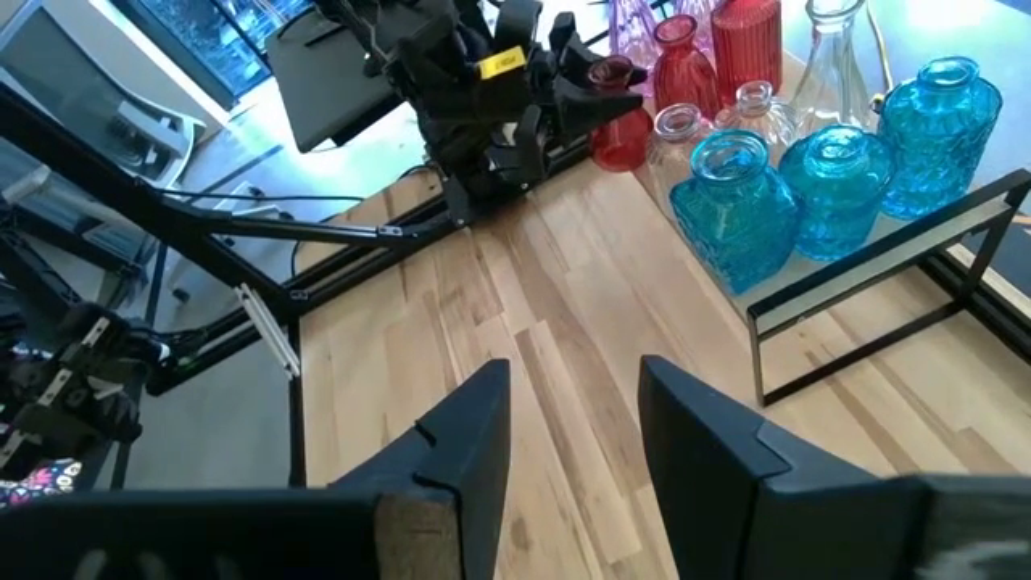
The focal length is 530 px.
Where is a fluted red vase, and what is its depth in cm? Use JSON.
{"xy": [757, 53], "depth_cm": 46.3}
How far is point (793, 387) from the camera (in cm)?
49.9
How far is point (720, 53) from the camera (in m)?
0.47
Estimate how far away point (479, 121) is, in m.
0.50
